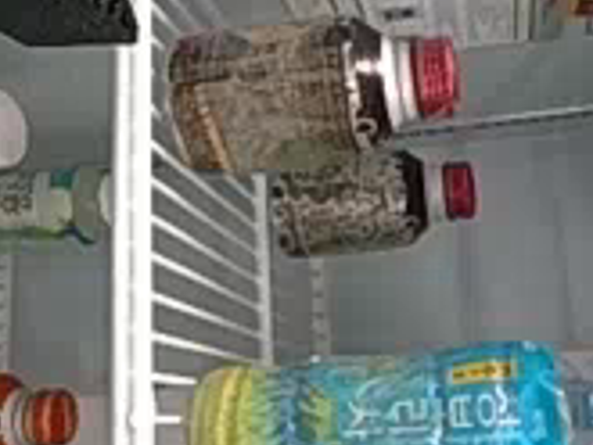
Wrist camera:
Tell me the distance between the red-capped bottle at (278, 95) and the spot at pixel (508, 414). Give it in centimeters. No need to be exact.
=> 17
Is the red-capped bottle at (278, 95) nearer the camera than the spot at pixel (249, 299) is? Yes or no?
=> Yes
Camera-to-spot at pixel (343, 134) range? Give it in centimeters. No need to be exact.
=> 35
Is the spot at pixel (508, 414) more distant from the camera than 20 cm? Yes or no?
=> Yes
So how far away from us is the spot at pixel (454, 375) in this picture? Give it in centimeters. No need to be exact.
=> 32
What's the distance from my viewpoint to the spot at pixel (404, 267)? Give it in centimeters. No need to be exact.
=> 64
